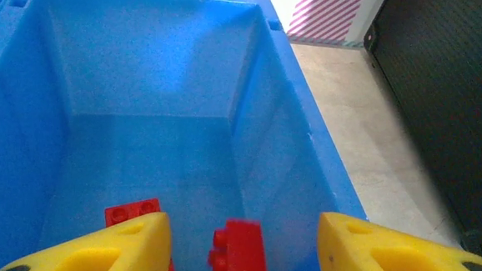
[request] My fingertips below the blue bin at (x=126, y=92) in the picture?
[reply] Yes.
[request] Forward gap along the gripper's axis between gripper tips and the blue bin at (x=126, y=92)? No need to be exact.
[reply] I'd say 16 cm.
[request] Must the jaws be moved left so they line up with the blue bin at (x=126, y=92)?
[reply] yes
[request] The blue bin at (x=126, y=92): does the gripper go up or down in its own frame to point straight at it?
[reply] Move down.
